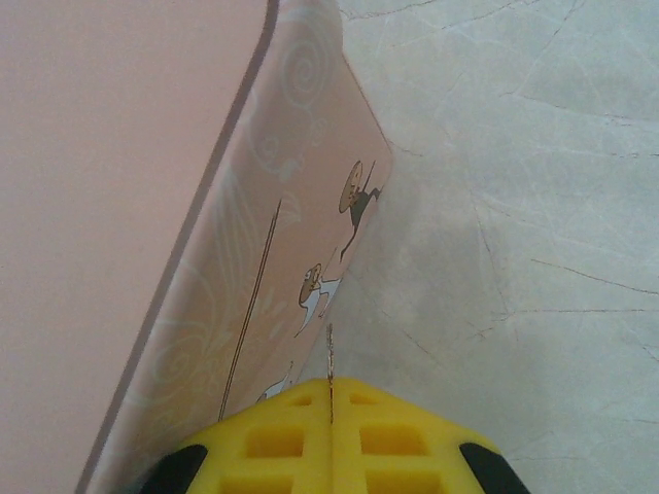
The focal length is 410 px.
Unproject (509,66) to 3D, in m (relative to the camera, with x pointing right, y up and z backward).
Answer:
(0.054, 0.053, -0.118)

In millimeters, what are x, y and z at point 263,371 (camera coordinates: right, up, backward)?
(-14, -27, -89)

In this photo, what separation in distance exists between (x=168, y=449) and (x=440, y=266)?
0.087 meters

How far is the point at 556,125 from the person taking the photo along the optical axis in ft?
0.372

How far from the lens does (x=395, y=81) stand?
0.418 ft

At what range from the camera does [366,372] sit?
127mm

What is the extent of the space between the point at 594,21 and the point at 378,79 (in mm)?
61

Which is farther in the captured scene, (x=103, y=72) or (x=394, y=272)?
(x=394, y=272)

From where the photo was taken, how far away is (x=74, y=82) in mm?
69

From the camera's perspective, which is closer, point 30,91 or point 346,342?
point 30,91

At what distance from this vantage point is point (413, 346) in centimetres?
12.3

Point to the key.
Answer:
(330,355)

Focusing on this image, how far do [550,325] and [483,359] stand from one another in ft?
0.068

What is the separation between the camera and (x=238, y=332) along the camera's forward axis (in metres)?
0.070

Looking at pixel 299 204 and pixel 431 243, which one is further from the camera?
pixel 431 243

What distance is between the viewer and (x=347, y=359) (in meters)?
0.129

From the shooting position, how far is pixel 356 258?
0.129 meters
